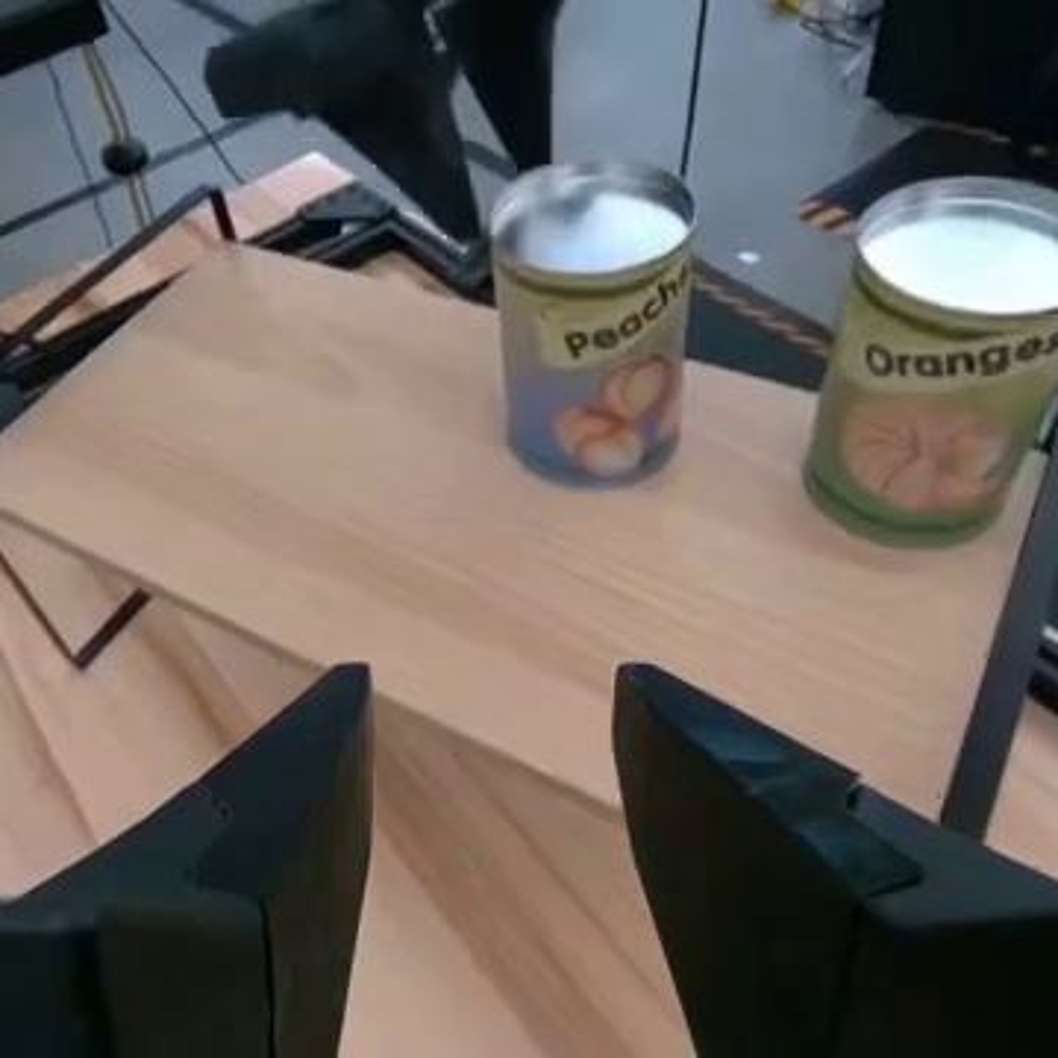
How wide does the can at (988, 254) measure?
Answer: 64 millimeters
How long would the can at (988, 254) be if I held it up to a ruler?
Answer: 116 millimeters
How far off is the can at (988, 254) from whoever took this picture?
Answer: 268 millimeters
